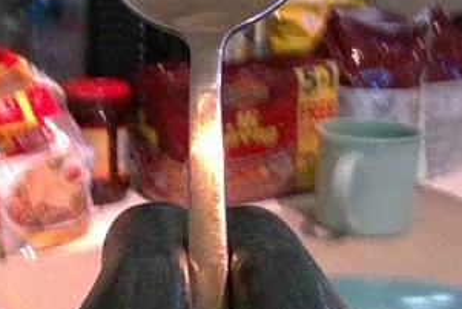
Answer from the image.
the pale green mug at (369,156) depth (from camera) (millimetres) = 453
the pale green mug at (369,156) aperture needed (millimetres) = 73
